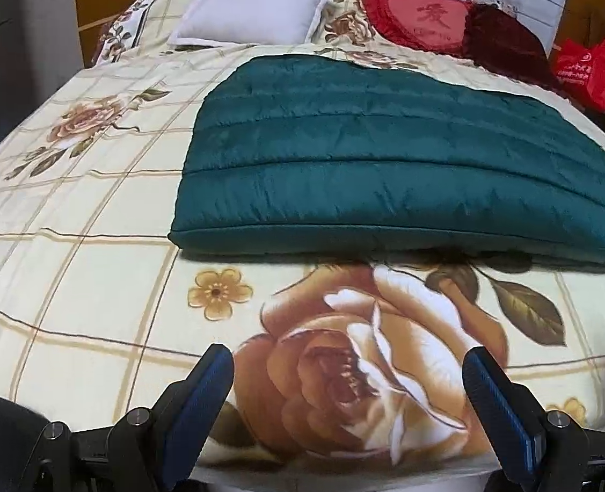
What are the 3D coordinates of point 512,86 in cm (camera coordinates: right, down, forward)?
(52.1, -42.8, 65.9)

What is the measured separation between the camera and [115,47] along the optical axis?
78.6cm

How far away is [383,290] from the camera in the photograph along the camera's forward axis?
21.5 centimetres

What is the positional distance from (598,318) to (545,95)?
32.52 inches

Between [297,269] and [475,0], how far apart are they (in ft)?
4.487

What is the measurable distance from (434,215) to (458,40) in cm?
111.8

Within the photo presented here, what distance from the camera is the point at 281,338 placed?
0.193m

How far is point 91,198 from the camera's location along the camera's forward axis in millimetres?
301

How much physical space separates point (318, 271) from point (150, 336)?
12.2 cm

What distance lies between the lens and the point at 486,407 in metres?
0.084

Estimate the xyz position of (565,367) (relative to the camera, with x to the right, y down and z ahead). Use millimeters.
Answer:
(179, 82, 164)

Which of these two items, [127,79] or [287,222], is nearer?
[287,222]

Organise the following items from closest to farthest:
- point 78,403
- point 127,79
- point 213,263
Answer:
1. point 78,403
2. point 213,263
3. point 127,79

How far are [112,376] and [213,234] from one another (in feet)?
0.377

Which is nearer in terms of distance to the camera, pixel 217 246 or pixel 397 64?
pixel 217 246

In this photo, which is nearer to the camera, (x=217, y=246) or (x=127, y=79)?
(x=217, y=246)

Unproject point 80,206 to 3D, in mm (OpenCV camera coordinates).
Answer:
(-236, -45, 293)

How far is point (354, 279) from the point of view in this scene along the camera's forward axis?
222 millimetres

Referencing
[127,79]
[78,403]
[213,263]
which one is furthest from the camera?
[127,79]

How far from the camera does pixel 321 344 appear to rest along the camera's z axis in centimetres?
19.0

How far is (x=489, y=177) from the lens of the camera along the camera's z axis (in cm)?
19.7

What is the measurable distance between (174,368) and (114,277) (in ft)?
0.324

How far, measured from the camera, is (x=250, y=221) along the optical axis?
0.686ft
